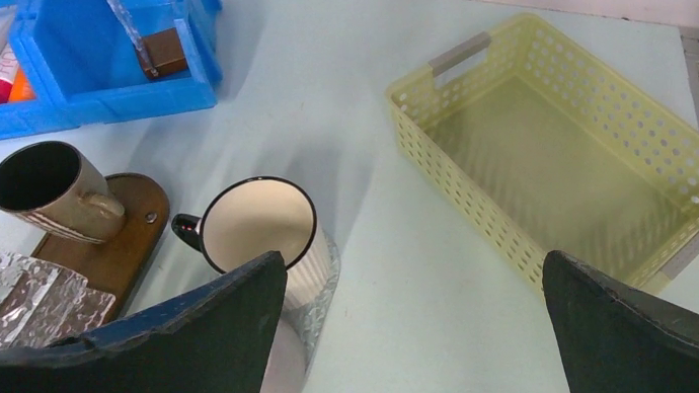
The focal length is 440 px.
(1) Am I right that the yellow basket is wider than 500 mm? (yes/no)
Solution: no
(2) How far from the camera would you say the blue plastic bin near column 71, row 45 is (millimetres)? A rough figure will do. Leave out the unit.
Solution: 473
